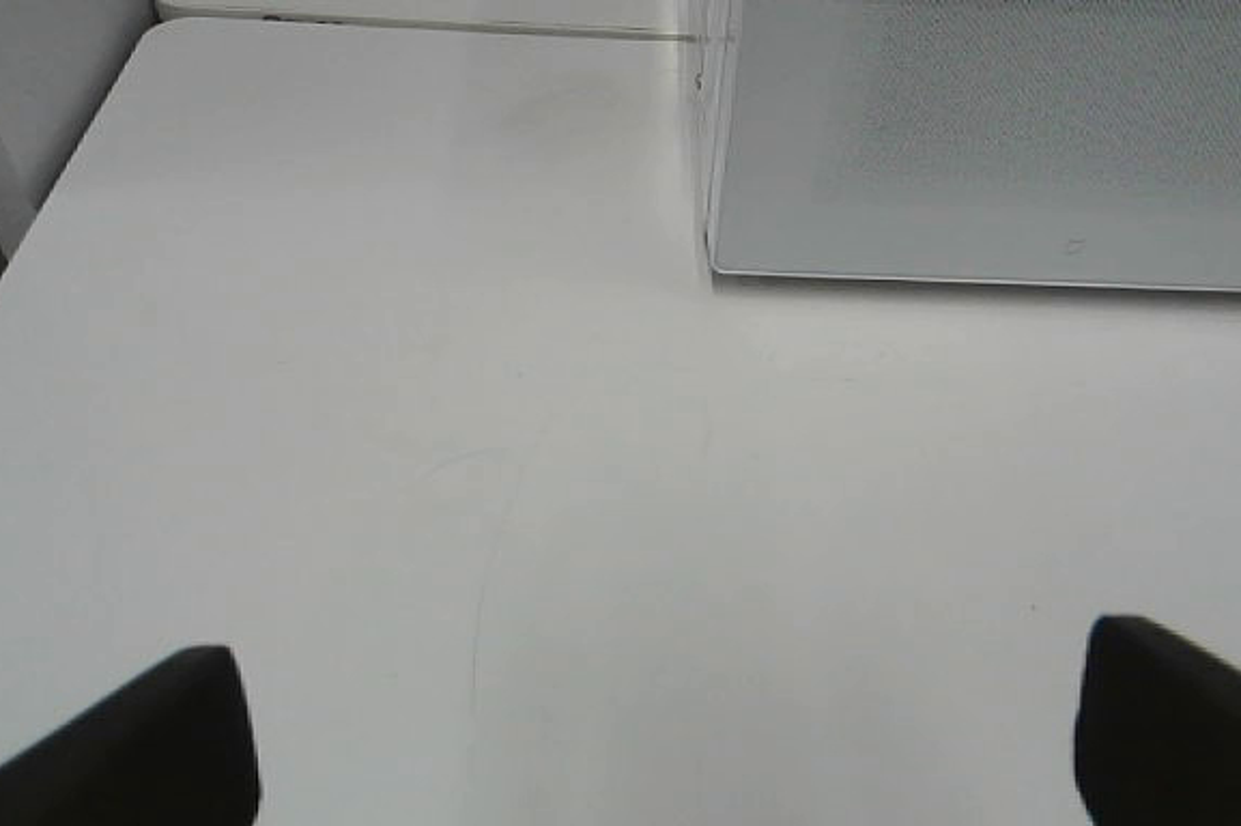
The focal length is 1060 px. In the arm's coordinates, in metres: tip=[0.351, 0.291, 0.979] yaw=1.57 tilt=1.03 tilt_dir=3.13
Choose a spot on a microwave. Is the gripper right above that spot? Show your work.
Microwave: pixel (1039, 140)
Where the gripper would land: below the picture
Gap right in the picture ≈ 0.173 m
Gap up in the picture ≈ 0.361 m
Picture right, in the arm's axes = (cos(yaw), sin(yaw)) = (cos(1.57), sin(1.57)) = (0.001, 1.000)
Picture up, in the arm's axes = (-sin(yaw), cos(yaw)) = (-1.000, 0.001)
Move = gap right · picture right + gap up · picture up = 0.173 · (0.001, 1.000) + 0.361 · (-1.000, 0.001) = (-0.361, 0.173) m
Goal = tip + move = (0.351, 0.291) + (-0.361, 0.173) = (-0.010, 0.464) m
Distance to move = √((-0.361)² + 0.173²) = 0.400 m
Lined up (within 0.02 m)? 0.400 ≥ 0.02, so no
